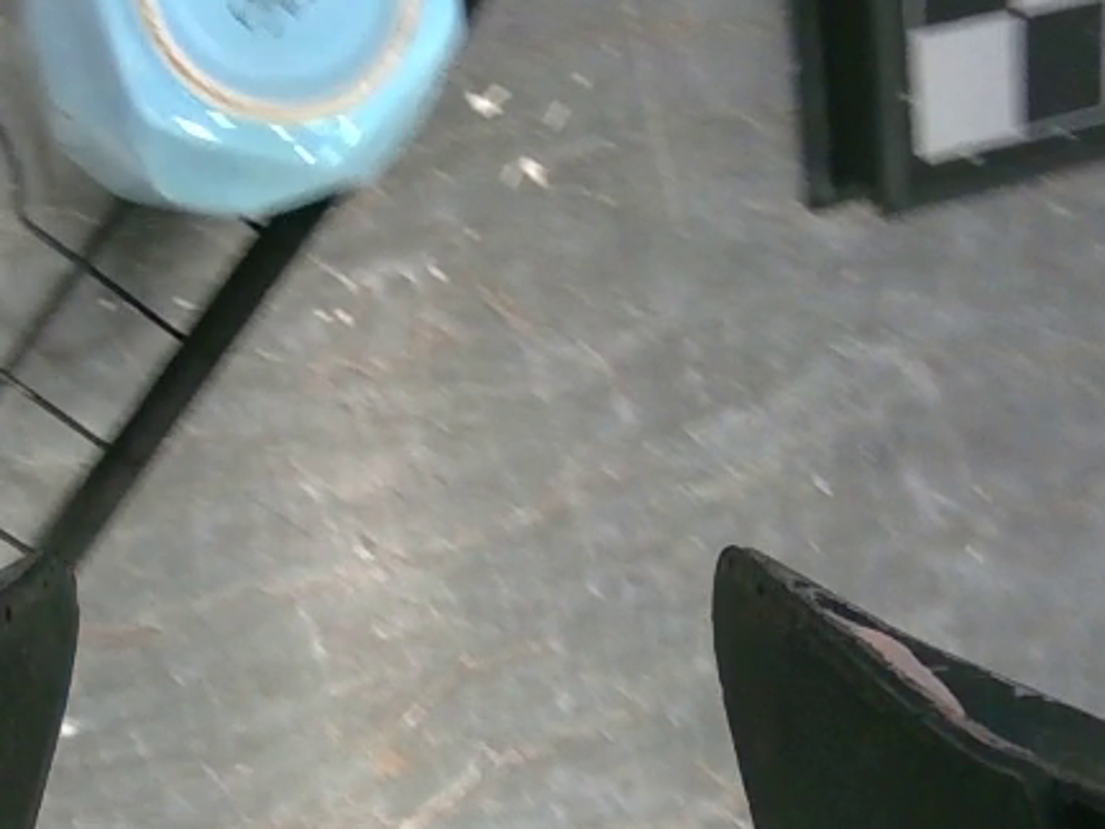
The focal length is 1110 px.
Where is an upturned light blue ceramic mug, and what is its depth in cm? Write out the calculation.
Position in the image: (244, 6)
Opposite edges: (24, 20), (464, 20)
Span in pixels = 464 − 24 = 440 px
True span ≈ 7.4 cm
Distance from the camera = focal length × true span ÷ span in pixels = 1110 × 7.4 ÷ 440 = 18.7 cm
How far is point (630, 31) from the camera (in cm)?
33.2
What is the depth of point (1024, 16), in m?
0.325
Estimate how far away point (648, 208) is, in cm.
34.8
